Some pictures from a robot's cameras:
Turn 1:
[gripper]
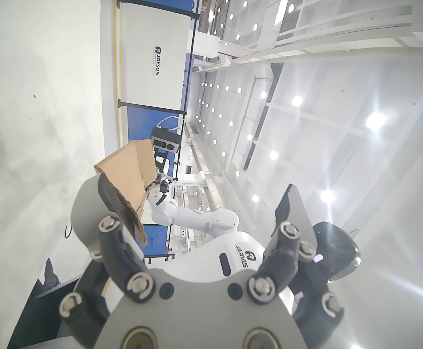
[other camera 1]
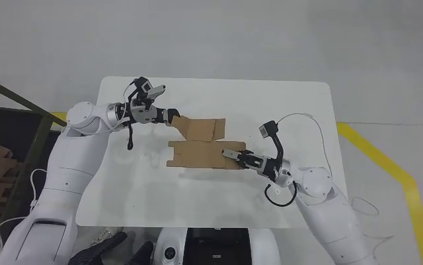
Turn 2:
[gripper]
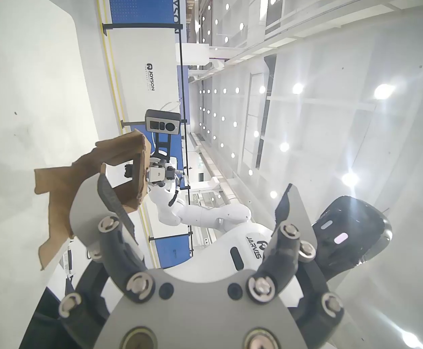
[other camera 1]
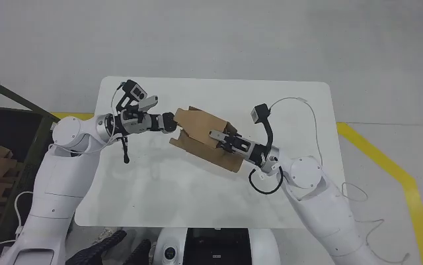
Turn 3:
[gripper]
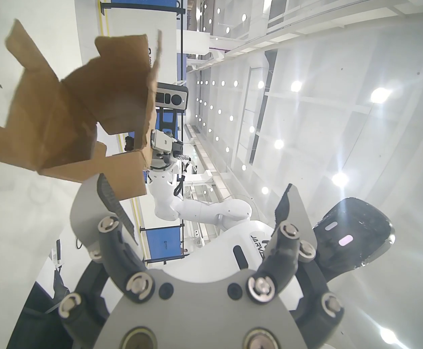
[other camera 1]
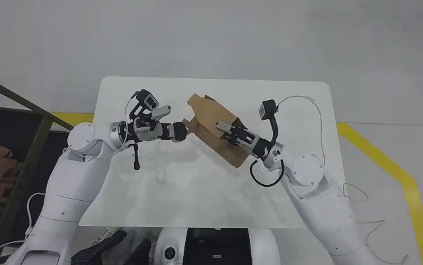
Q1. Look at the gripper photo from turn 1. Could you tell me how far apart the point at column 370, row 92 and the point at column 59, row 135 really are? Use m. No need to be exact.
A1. Around 5.2 metres, point to point.

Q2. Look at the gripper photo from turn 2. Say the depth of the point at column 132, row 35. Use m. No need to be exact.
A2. Close to 2.2 metres.

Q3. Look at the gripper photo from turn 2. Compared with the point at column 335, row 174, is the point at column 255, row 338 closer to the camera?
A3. Yes

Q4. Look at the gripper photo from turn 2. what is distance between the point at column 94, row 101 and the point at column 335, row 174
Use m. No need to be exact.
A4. 5.2 metres

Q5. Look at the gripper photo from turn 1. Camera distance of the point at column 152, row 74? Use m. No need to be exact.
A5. It's about 2.5 metres away.

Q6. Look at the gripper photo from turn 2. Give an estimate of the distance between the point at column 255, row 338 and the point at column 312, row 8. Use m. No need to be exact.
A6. The distance is about 5.8 metres.

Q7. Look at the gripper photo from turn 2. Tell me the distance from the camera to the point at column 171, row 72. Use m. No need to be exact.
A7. Around 2.6 metres.

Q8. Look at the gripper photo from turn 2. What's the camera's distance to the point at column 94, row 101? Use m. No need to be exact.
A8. 2.1 metres or so.

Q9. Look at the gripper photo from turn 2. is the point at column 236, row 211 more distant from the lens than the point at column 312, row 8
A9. No

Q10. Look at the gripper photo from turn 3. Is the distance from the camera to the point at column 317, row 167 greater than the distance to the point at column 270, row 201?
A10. No

